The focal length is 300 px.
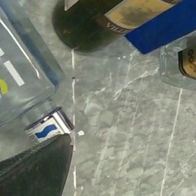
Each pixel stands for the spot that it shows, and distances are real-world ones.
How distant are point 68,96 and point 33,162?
0.246 metres

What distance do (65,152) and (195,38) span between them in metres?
0.316

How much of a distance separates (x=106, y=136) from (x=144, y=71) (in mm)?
121

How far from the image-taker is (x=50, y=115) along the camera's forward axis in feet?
0.805

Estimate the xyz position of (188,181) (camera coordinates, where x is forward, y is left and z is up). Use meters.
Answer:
(0.435, -0.135, -0.126)

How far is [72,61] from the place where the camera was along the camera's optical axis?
37.6 centimetres

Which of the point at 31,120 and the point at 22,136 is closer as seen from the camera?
the point at 31,120

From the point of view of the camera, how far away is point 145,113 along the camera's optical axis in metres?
0.420

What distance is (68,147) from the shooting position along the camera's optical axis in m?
0.153

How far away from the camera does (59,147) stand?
14.1 centimetres

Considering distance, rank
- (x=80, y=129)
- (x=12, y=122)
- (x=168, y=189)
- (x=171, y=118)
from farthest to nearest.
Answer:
1. (x=171, y=118)
2. (x=168, y=189)
3. (x=80, y=129)
4. (x=12, y=122)

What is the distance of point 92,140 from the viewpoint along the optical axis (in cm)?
36.3

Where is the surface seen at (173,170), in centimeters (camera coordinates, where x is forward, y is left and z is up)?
(42.3, -10.9, -10.5)

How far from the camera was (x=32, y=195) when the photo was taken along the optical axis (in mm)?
116

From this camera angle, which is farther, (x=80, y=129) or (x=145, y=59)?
(x=145, y=59)

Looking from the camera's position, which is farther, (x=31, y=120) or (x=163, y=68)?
(x=163, y=68)

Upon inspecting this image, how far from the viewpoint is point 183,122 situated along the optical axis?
460 millimetres

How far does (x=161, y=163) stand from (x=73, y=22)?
0.719 feet

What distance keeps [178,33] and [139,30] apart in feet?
0.174

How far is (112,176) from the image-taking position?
0.365m

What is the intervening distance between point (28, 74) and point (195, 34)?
266mm

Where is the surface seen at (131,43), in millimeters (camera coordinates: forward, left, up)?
(438, -48, 78)

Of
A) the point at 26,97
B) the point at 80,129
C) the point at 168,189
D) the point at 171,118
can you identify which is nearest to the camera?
the point at 26,97
